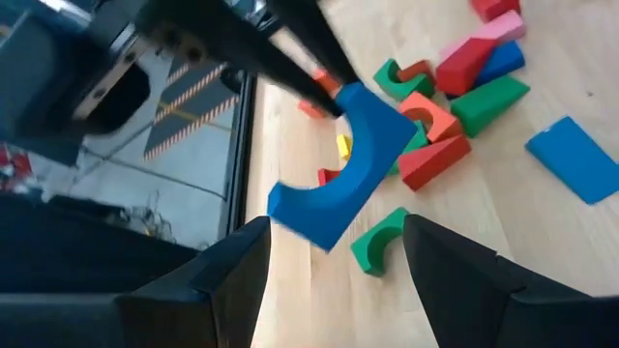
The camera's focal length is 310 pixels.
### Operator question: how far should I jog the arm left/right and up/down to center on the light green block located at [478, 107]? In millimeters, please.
right: 136; up: 19

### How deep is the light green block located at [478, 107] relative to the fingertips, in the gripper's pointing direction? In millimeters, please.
184

